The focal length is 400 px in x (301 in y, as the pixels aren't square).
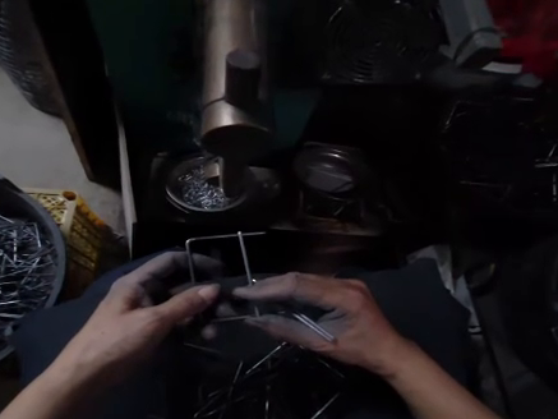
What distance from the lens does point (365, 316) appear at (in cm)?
29.0

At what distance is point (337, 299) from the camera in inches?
11.31

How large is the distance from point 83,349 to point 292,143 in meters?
0.625

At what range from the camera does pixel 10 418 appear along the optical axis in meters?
0.241

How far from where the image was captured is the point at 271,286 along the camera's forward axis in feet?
0.983

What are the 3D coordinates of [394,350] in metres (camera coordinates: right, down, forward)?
(0.089, 0.144, 0.301)

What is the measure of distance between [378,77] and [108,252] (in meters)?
0.802

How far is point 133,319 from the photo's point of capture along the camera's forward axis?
260mm

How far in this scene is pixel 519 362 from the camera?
0.631m

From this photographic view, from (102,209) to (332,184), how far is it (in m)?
0.582

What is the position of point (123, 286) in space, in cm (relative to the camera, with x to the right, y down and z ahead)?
(-11.4, 7.5, 28.7)

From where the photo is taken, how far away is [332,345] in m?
0.293

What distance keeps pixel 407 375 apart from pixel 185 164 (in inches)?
25.33

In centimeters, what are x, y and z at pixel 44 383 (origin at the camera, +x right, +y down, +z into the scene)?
(-15.2, 14.9, 24.7)

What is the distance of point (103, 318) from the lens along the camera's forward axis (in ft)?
0.871

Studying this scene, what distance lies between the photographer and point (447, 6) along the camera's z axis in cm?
34.7
